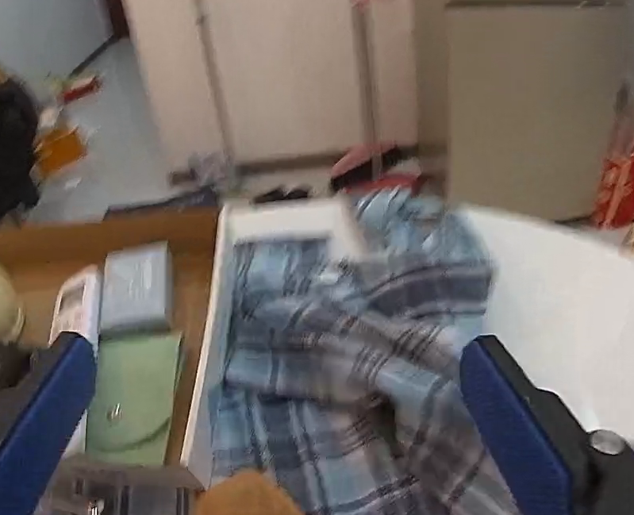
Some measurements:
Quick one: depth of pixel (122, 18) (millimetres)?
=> It's roughly 3734 mm from the lens.
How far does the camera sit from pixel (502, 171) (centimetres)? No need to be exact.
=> The camera is 130 cm from pixel (502, 171).
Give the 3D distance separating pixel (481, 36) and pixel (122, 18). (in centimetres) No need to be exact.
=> It's about 379 cm.
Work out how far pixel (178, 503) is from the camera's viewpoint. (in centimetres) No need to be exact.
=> Estimated at 22 cm.
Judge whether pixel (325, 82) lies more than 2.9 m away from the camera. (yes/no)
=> no
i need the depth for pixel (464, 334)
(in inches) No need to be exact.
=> Maybe 10 in.
